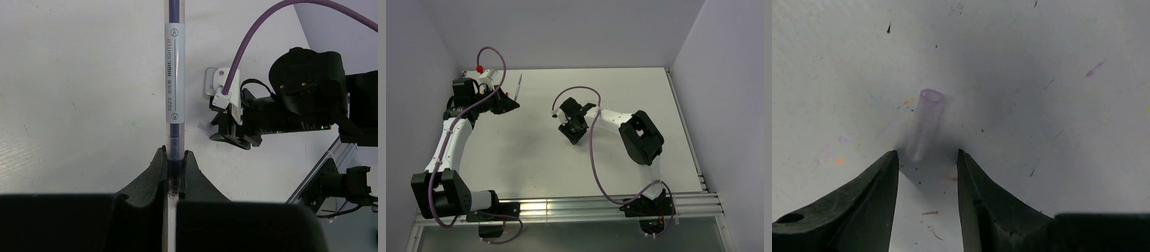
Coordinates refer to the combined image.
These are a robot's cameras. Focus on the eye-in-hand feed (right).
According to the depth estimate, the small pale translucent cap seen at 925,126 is 6 inches from the camera.
